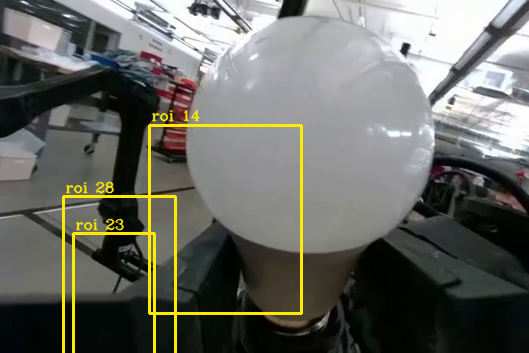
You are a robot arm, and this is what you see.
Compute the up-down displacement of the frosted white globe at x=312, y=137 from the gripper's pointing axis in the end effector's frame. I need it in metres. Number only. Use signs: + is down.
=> -0.041
